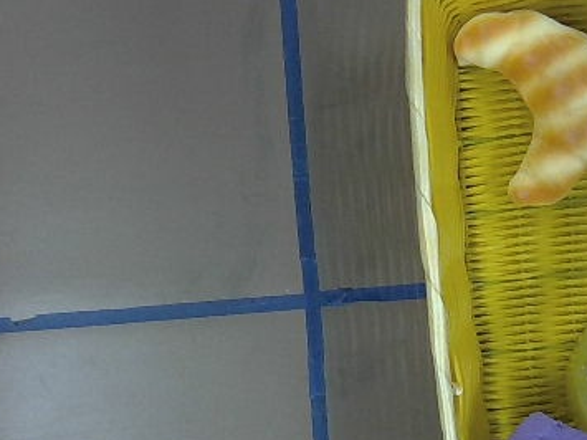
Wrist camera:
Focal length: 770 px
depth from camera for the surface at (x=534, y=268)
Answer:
approx. 47.9 cm
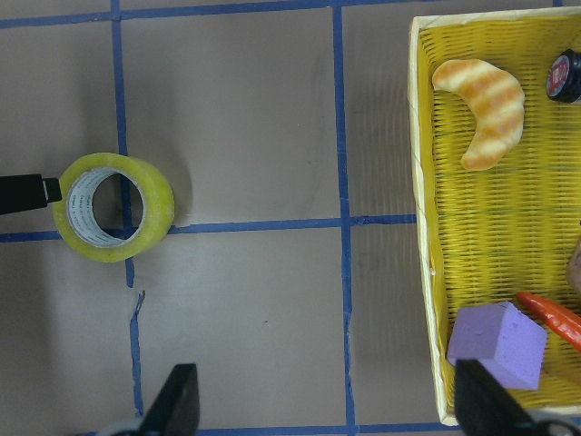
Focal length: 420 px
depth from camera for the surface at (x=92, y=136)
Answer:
approx. 47.1 cm
